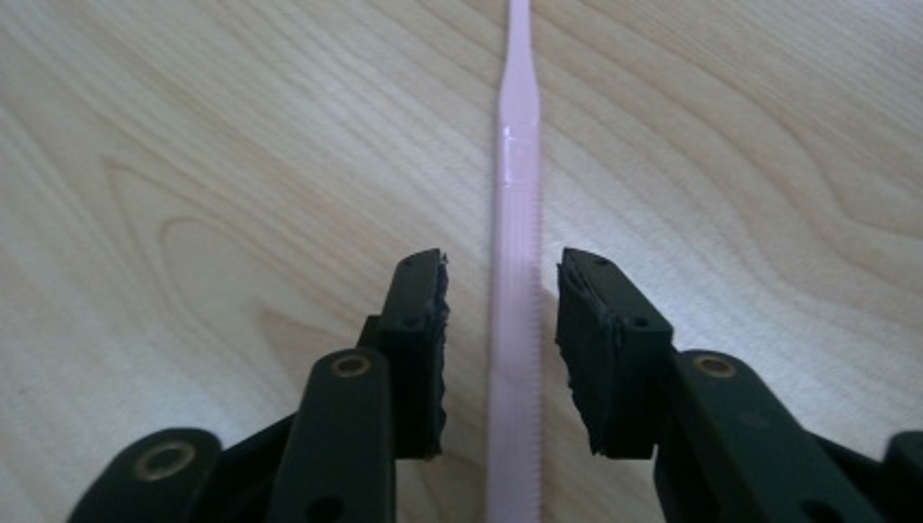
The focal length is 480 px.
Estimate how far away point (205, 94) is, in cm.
14.8
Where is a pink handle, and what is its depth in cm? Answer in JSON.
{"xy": [517, 219], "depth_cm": 13.1}
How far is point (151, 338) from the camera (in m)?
0.133
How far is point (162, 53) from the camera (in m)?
0.153
